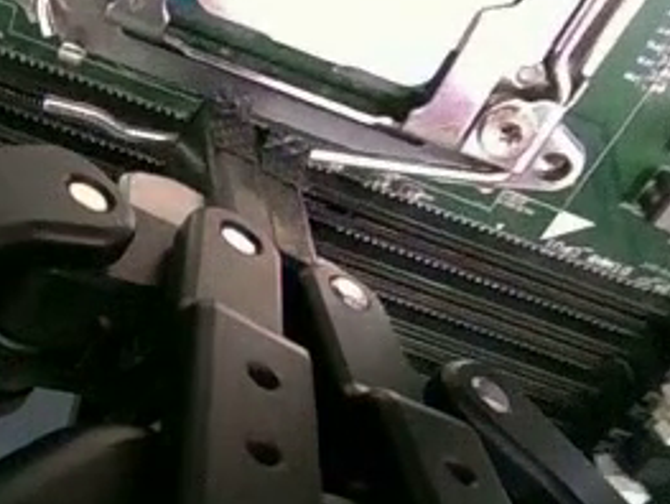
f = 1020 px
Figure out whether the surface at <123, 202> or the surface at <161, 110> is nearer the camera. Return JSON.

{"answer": "surface at <123, 202>"}

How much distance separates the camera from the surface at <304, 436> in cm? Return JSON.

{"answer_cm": 8.8}

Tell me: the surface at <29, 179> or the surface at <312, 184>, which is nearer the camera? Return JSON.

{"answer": "surface at <29, 179>"}

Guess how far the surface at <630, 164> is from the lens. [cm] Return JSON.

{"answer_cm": 17.5}

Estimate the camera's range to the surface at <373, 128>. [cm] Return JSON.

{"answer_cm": 16.5}

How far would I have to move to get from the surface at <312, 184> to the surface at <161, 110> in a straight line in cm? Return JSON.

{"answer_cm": 2.8}

